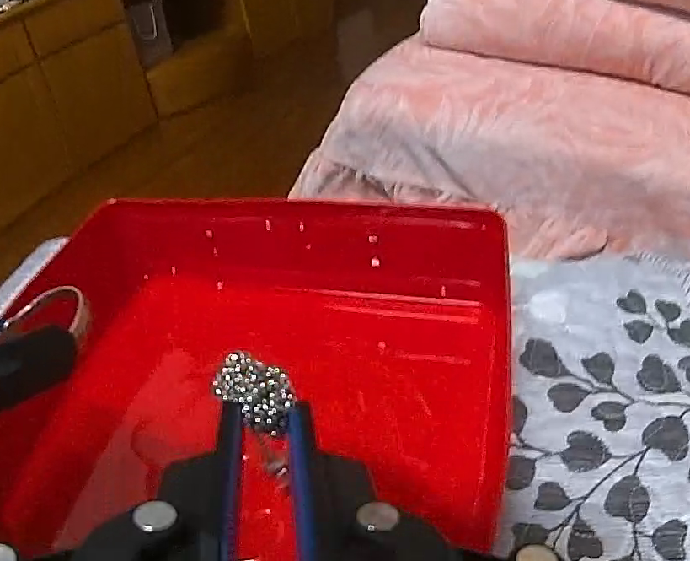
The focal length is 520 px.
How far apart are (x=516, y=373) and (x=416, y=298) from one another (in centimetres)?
7.4

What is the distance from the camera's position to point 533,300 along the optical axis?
11.68 inches

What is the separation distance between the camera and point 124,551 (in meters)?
0.061

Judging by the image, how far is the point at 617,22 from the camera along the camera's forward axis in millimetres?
609

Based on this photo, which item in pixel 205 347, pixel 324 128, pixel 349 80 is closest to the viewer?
pixel 205 347

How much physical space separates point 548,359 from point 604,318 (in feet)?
0.166

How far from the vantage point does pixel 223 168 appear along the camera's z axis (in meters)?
1.505

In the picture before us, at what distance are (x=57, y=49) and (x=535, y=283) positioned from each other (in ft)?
5.273

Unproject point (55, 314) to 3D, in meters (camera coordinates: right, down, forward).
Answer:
(-0.168, 0.019, 0.267)

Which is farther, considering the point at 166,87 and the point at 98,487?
the point at 166,87

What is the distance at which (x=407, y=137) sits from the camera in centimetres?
67.0

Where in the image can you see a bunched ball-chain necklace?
[254, 385]

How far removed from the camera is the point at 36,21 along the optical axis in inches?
48.35

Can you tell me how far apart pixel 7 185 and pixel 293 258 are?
1.438 m

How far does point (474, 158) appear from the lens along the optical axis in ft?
2.085

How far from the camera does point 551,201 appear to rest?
0.612m

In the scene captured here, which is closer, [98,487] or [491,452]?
[491,452]

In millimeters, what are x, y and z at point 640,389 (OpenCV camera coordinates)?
(160, 56, 240)
